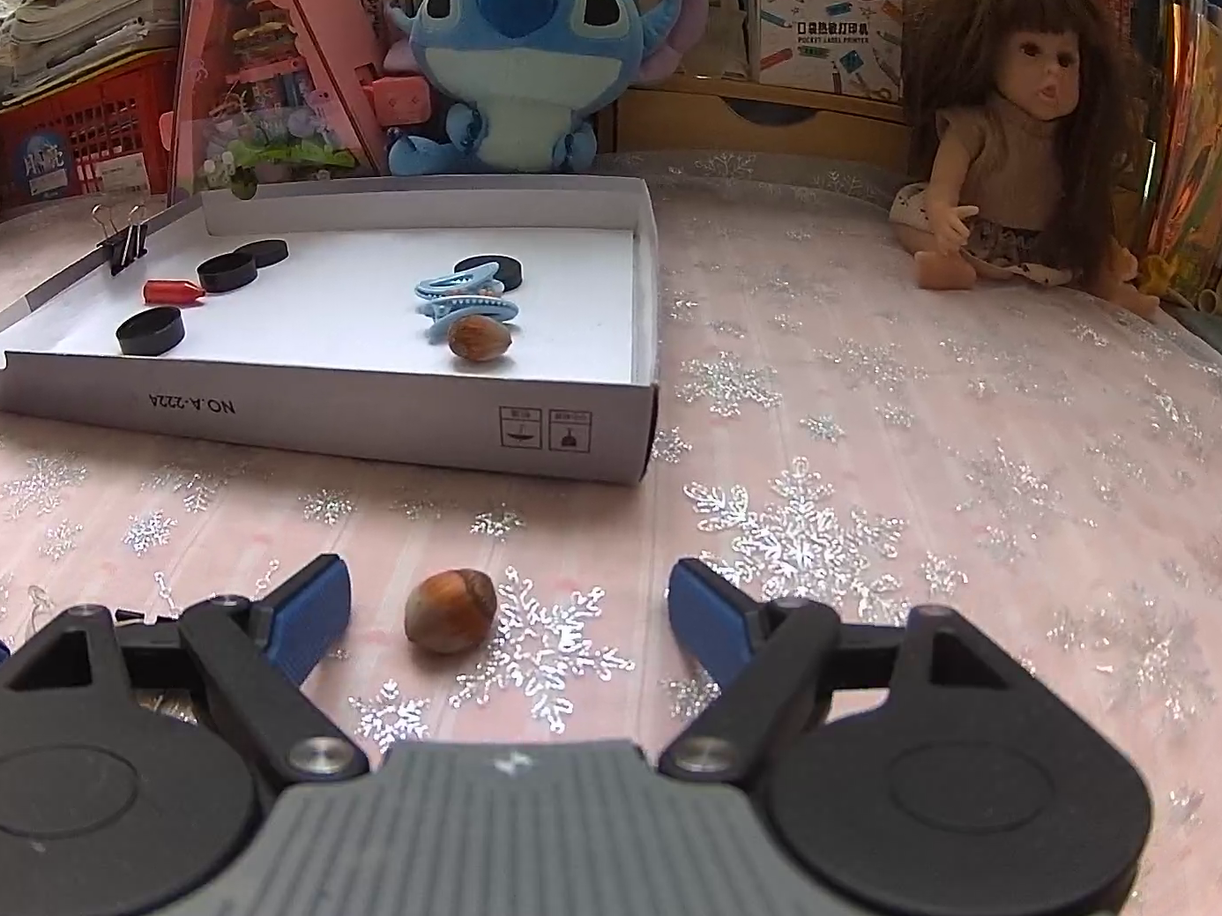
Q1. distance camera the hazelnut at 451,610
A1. 146mm.

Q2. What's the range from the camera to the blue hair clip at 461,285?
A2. About 291mm from the camera.

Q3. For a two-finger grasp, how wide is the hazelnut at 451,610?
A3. 21mm

